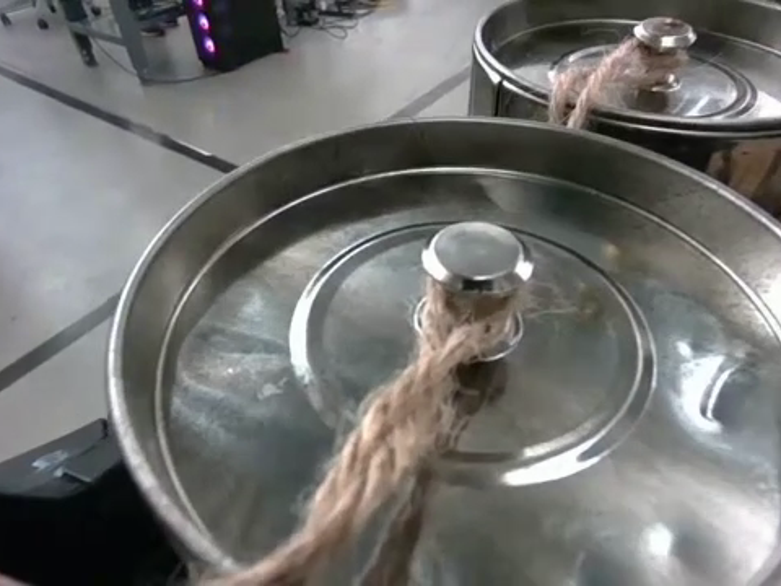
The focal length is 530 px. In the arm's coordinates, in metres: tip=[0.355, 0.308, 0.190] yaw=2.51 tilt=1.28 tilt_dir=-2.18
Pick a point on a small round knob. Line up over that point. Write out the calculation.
Small round knob: pixel (475, 254)
Where the gripper would land: (446, 389)
Offset right in the image ≈ 0.007 m
Offset up in the image ≈ 0.006 m
Image right, in the arm's axes = (cos(yaw), sin(yaw)) = (cos(2.51), sin(2.51)) = (-0.807, 0.590)
Image up, in the arm's axes = (-sin(yaw), cos(yaw)) = (-0.590, -0.807)
Move = offset right × image right + offset up × image up = 0.007 × (-0.807, 0.590) + 0.006 × (-0.590, -0.807) = (-0.009, -0.001) m
Target = tip + move = (0.355, 0.308) + (-0.009, -0.001) = (0.346, 0.307) m
Length of the move = √((-0.009)² + (-0.001)²) = 0.009 m
Lined up before moving (within 0.02 m)? 0.009 < 0.02, so yes
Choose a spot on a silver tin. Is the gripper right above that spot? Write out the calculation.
Silver tin: pixel (627, 437)
Where the gripper would land: (446, 389)
Offset right in the image ≈ 0.030 m
Offset up in the image ≈ -0.018 m
Image right, in the arm's axes = (cos(yaw), sin(yaw)) = (cos(2.51), sin(2.51)) = (-0.807, 0.590)
Image up, in the arm's axes = (-sin(yaw), cos(yaw)) = (-0.590, -0.807)
Move = offset right × image right + offset up × image up = 0.030 × (-0.807, 0.590) + (-0.018) × (-0.590, -0.807) = (-0.014, 0.032) m
Target = tip + move = (0.355, 0.308) + (-0.014, 0.032) = (0.341, 0.340) m
Length of the move = √((-0.014)² + 0.032²) = 0.035 m
Lined up (within 0.02 m)? 0.035 ≥ 0.02, so no
